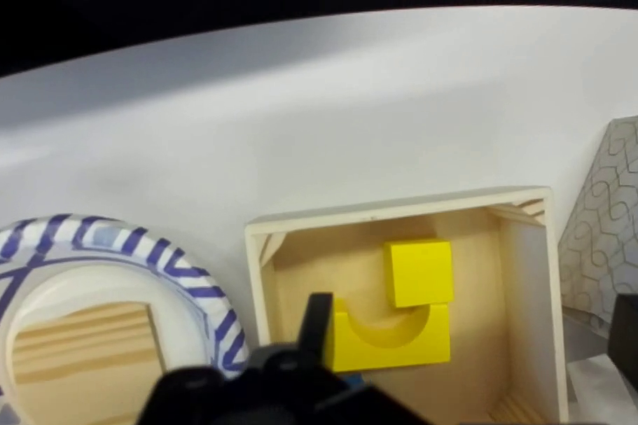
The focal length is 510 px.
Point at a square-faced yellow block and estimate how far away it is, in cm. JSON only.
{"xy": [417, 258], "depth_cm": 24.1}
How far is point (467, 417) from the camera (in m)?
0.289
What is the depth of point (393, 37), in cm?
26.1
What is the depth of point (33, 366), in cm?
25.0
